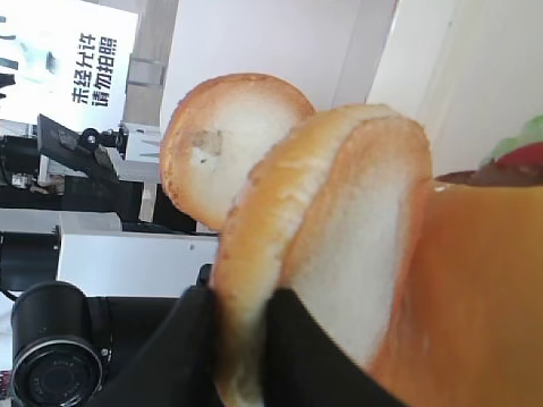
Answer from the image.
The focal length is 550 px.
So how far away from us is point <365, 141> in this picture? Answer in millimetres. 135mm
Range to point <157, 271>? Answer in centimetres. 95.6cm
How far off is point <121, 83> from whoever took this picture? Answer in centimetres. 272.2cm
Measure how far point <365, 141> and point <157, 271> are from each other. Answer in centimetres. 86.0cm
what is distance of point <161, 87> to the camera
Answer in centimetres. 291.1cm
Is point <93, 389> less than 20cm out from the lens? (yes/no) No
